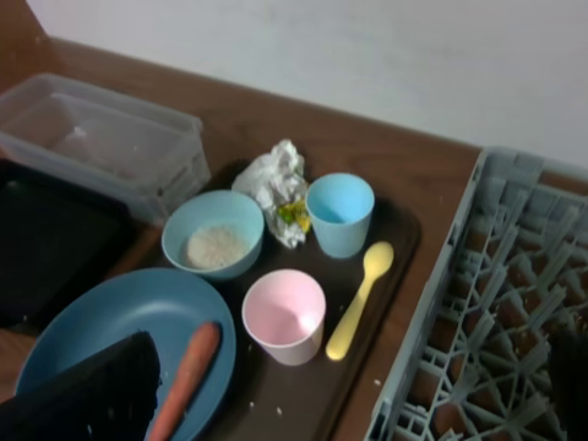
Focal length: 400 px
What movement along the gripper's own three axes takes its tips to the brown tray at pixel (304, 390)? In centimeters, please. Number only. Positive means left and down and forward. [+4.2, +25.0, +21.8]
How far do I shift left or right to line up with the blue plate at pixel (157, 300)? In centimeters, please. Number only. Count left as positive. +21.5
Is the pink-and-white cup left or right of the gripper, and by how much? In centimeters, please. Number only. Use signs: + is left. +6.9
